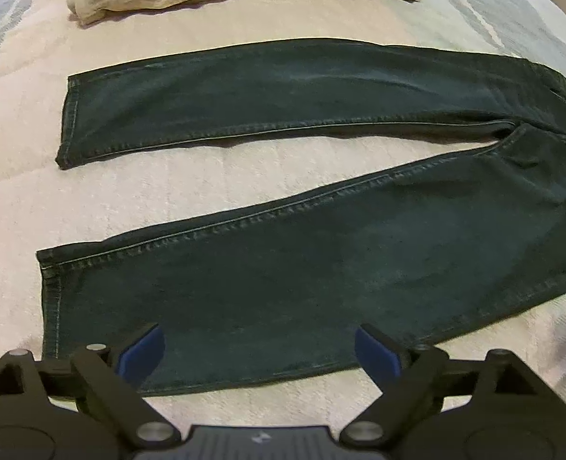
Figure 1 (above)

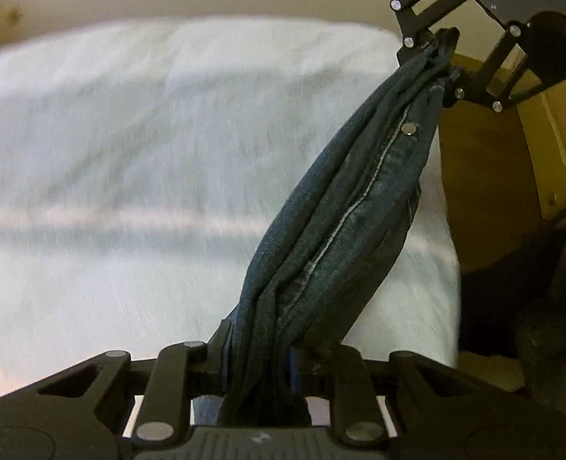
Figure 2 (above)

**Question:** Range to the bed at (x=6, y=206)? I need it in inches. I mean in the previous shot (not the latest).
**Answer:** 15.7

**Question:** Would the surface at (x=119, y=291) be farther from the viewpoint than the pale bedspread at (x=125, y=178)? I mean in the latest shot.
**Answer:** No.

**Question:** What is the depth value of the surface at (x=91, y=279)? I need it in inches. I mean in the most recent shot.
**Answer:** 18.2

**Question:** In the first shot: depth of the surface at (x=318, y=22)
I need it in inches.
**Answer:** 22.4

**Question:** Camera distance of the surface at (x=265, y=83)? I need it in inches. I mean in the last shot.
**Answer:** 24.1

